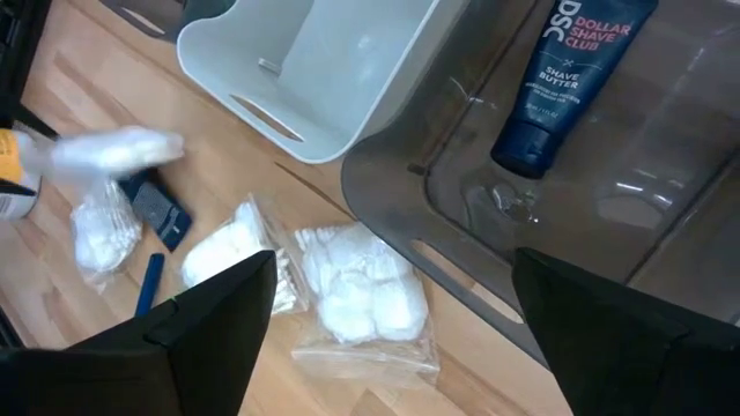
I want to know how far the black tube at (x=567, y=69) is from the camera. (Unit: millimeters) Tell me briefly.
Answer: The camera is 184 mm from the black tube at (x=567, y=69).
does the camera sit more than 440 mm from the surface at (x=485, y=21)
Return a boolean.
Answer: False
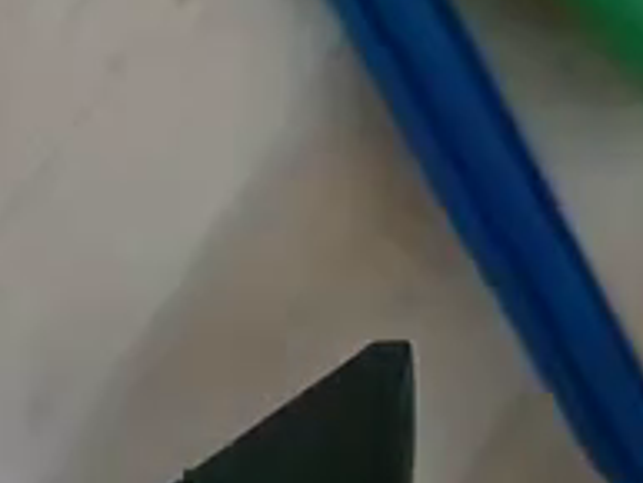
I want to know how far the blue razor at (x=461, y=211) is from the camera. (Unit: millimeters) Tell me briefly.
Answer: The camera is 108 mm from the blue razor at (x=461, y=211).
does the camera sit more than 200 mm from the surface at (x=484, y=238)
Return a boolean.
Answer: False
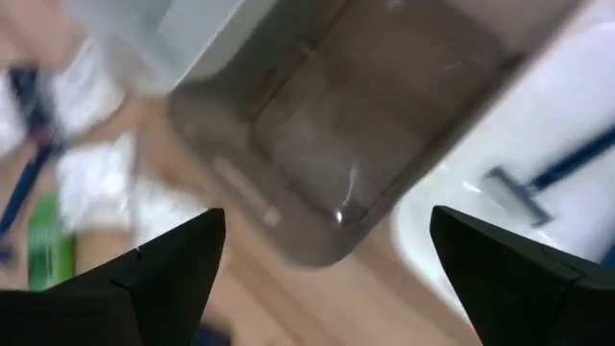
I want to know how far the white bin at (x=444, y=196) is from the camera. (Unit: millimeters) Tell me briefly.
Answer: The camera is 209 mm from the white bin at (x=444, y=196).
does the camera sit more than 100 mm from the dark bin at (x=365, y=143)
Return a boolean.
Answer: True
